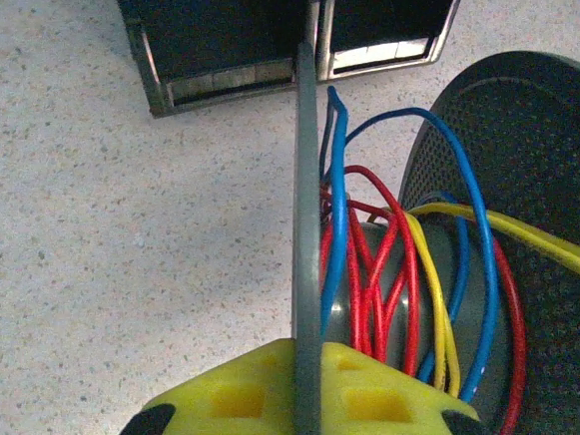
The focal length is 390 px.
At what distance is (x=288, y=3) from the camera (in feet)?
0.929

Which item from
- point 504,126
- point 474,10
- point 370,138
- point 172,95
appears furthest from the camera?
point 474,10

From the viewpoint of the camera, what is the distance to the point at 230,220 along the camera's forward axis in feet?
1.011

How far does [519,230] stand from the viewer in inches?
4.02

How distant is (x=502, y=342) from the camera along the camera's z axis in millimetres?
113

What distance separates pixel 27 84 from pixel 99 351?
19.4 cm

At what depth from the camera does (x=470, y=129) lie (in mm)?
135

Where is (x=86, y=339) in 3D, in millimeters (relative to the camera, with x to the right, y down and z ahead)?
(-145, 87, 277)

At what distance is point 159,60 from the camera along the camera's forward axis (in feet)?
0.960

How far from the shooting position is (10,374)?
264 mm

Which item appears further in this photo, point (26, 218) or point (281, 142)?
point (281, 142)

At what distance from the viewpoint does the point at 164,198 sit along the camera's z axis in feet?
0.967

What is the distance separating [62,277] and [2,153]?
0.093m

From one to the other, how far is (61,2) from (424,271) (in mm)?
309

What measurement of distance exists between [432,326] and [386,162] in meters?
0.250

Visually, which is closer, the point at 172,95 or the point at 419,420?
the point at 419,420

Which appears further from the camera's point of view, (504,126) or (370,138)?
(370,138)

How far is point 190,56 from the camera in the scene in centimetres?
29.9

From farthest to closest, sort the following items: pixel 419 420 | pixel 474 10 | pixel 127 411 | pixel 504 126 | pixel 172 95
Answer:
pixel 474 10
pixel 127 411
pixel 172 95
pixel 504 126
pixel 419 420

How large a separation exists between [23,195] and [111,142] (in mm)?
68

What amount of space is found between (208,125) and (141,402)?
8.44 inches

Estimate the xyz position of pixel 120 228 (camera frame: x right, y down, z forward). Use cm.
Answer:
(-12.4, 0.8, 28.6)

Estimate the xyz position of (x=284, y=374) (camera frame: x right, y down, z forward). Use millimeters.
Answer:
(-1, 30, 74)
